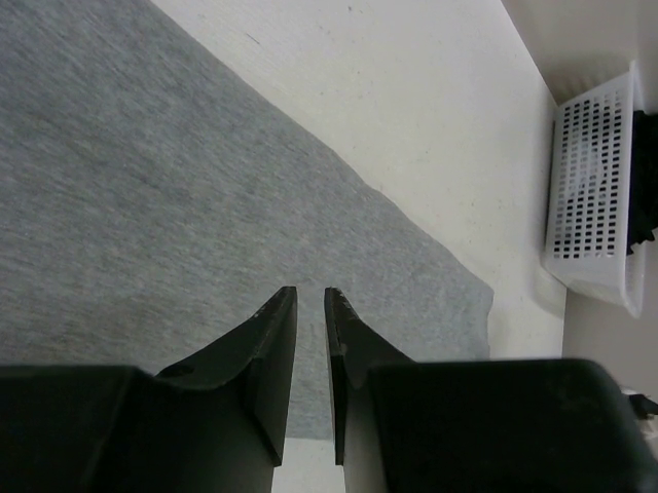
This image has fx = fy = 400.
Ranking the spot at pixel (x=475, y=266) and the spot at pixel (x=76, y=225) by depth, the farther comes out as the spot at pixel (x=475, y=266).
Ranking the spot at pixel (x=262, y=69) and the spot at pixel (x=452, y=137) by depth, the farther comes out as the spot at pixel (x=452, y=137).
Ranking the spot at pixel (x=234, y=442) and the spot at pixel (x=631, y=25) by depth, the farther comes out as the spot at pixel (x=631, y=25).
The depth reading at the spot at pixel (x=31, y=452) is 2.9 centimeters.
